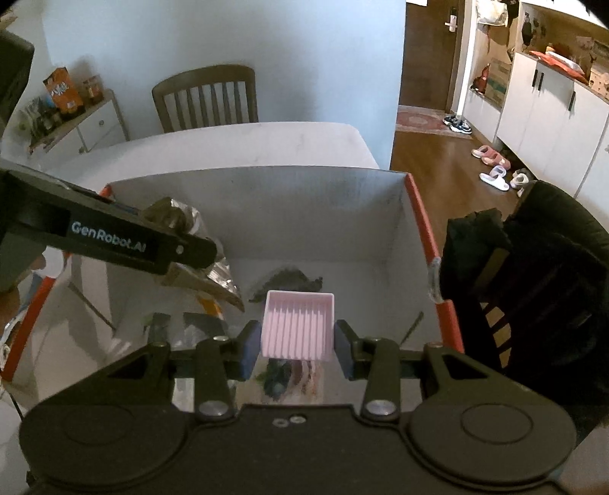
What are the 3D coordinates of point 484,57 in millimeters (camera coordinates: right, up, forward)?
(1672, 1818, 1625)

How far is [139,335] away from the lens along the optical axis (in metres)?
0.229

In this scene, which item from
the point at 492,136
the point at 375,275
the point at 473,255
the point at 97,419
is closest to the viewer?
the point at 97,419

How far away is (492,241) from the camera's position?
1.552 ft

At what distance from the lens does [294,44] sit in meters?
0.853

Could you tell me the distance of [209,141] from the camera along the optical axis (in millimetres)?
465

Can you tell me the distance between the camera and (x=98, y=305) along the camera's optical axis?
0.210 m

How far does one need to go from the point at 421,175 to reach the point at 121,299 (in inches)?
70.20

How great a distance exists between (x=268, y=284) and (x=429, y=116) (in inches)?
107.01

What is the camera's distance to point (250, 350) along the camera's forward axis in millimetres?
101

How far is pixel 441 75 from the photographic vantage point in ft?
6.661

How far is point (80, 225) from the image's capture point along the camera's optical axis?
0.282 feet

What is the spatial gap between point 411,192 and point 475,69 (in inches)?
109.20

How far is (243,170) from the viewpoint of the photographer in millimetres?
218

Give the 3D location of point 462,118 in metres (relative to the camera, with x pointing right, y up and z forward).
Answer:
(1.551, 1.341, 2.112)

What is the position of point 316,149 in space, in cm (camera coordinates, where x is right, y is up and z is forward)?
(2.8, 16.9, 41.2)

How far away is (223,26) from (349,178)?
104.4cm

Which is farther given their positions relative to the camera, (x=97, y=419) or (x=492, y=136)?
(x=492, y=136)

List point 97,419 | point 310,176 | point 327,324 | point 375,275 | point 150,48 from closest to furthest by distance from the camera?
point 97,419, point 327,324, point 310,176, point 375,275, point 150,48

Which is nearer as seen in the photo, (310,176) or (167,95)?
(310,176)

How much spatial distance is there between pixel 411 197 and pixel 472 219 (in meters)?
0.438

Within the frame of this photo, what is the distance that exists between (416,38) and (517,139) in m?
1.245

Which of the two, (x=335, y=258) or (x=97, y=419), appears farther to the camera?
(x=335, y=258)
